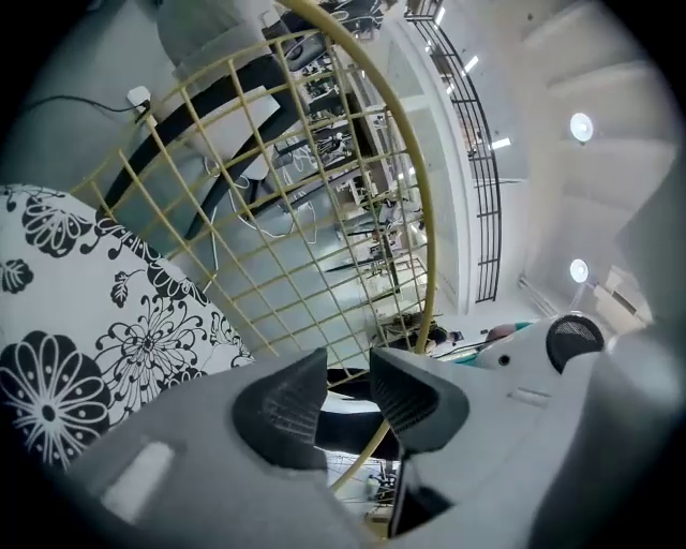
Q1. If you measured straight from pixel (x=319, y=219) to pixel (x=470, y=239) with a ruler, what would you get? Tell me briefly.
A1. About 323.4 centimeters.

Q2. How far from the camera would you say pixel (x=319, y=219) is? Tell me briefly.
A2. It's 194.8 centimeters away.

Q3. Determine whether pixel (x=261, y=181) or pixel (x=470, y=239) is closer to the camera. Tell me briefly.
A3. Pretty sure it's pixel (x=261, y=181).

